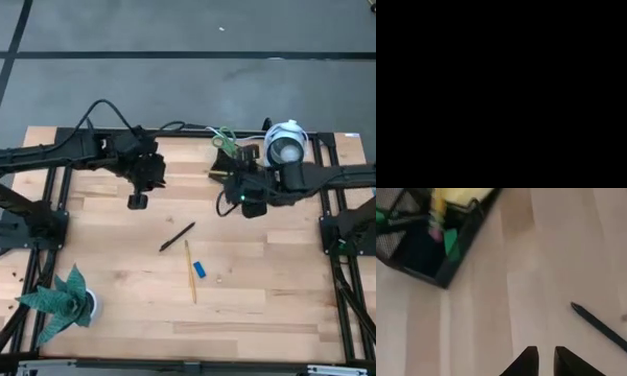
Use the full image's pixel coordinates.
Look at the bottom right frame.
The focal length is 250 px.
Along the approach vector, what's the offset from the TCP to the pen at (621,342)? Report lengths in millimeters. 169
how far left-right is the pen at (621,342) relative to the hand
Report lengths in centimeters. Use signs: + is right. +10.5
